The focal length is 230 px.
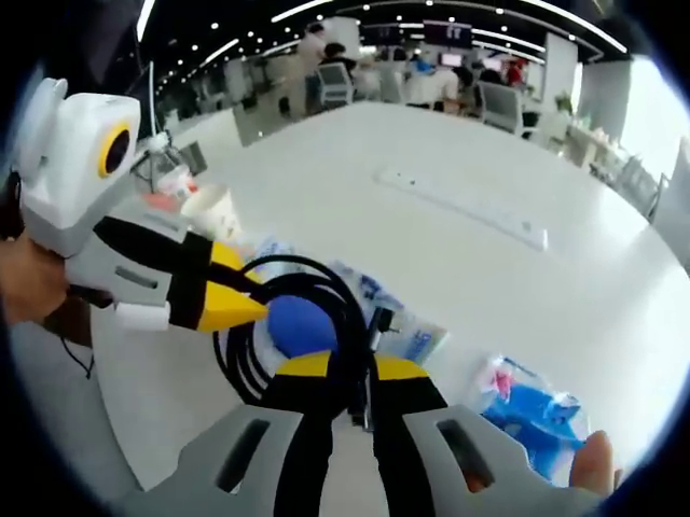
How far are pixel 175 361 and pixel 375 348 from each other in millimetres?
224

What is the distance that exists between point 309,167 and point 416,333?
0.366 m

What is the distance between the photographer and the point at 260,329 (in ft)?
0.650

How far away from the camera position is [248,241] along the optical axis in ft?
0.956

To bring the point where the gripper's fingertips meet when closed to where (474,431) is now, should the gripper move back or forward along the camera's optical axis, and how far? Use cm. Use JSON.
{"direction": "back", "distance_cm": 8.4}

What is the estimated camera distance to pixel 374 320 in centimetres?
11.9

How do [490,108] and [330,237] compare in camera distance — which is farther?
[490,108]

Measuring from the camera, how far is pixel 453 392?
0.150 metres

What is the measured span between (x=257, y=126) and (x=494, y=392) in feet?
14.556

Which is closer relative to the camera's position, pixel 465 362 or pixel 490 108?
pixel 465 362

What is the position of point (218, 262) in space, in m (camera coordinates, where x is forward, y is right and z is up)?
(0.131, -0.085, -0.005)

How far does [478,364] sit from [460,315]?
53 mm

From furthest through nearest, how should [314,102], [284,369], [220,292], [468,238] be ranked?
[314,102] > [468,238] > [220,292] > [284,369]

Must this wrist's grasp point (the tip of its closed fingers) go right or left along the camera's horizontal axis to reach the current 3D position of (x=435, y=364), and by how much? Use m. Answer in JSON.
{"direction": "right", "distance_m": 0.062}

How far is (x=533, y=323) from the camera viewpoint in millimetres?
175

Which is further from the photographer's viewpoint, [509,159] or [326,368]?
[509,159]

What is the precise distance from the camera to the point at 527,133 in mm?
1389

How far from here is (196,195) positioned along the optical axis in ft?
0.811

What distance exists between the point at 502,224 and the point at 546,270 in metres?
0.095

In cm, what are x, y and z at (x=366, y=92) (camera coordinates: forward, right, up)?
(244.4, 21.9, 212.4)

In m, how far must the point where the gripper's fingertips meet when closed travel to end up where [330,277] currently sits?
0.051

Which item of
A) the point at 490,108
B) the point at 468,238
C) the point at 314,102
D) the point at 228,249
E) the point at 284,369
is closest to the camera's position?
the point at 284,369

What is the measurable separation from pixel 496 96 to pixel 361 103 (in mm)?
1481

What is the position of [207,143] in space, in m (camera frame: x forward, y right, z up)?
(1.454, -1.161, 0.908)

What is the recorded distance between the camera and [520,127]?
1.330m

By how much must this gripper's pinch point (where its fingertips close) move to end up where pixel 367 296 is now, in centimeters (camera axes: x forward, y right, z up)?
(9.0, 0.6, 1.5)

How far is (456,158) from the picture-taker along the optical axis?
42.2 cm
